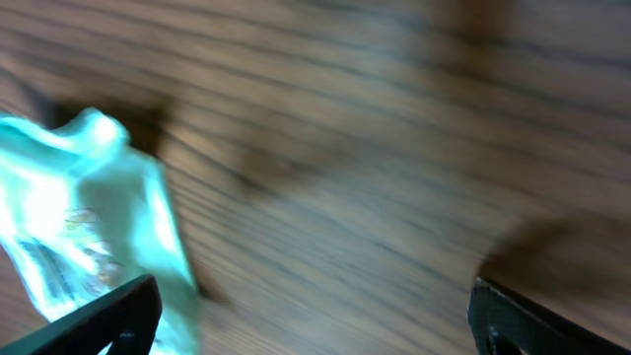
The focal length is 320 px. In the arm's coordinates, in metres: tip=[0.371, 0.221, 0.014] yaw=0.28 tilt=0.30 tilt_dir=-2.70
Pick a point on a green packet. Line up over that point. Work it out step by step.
Green packet: at (89, 228)
Going straight down, the gripper lands at: (329, 251)
Error right in the image ~ -0.081 m
Error up in the image ~ 0.007 m
Image right, in the arm's axes = (cos(yaw), sin(yaw)) = (cos(0.28), sin(0.28)) = (0.961, 0.276)
Image up, in the arm's axes = (-sin(yaw), cos(yaw)) = (-0.276, 0.961)
Move = error right * image right + error up * image up = -0.081 * (0.961, 0.276) + 0.007 * (-0.276, 0.961) = (-0.080, -0.016) m
New position = tip + move = (0.371, 0.221) + (-0.080, -0.016) = (0.291, 0.205) m
Length of the move = sqrt((-0.080)**2 + (-0.016)**2) = 0.082 m
Lined up before the move (within 0.02 m)? 0.082 >= 0.02, so no
